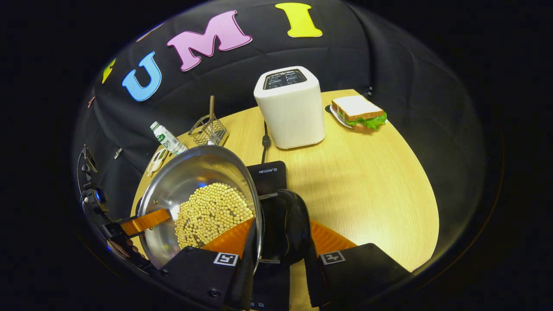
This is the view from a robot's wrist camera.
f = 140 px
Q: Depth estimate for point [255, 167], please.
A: approx. 10.3 in
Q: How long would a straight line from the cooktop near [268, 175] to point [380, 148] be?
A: approx. 10.1 in
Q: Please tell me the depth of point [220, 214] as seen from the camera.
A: approx. 7.5 in
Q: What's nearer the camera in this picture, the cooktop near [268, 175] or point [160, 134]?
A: the cooktop near [268, 175]
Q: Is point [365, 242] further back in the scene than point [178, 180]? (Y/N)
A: N
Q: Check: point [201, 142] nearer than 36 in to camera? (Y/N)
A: Y
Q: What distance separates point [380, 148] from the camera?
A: approx. 9.7 in
